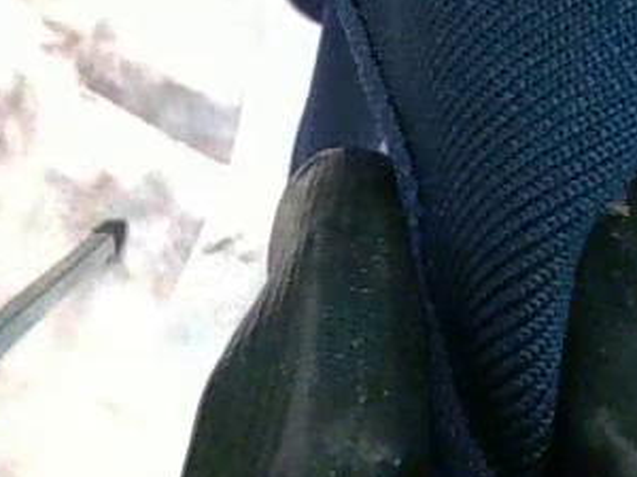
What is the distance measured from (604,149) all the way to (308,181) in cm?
2.7

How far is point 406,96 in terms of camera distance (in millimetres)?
71

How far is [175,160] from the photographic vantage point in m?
0.86

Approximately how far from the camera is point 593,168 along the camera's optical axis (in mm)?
61

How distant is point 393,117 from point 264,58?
838 mm

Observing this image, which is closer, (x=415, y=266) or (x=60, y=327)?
(x=415, y=266)

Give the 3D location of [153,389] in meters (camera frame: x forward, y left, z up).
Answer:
(0.784, 0.141, -0.129)

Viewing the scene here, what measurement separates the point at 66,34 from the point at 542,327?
0.93 metres

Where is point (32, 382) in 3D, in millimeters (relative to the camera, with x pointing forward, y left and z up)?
(797, 249, -124)

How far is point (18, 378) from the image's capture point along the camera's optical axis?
800mm

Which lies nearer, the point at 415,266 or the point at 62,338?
the point at 415,266

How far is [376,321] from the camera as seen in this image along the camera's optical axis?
0.199ft

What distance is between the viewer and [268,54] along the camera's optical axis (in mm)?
890

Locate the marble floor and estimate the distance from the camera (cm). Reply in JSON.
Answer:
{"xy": [45, 111], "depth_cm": 89.1}

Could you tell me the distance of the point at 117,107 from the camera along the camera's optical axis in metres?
0.89

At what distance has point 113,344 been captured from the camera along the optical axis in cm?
80.1
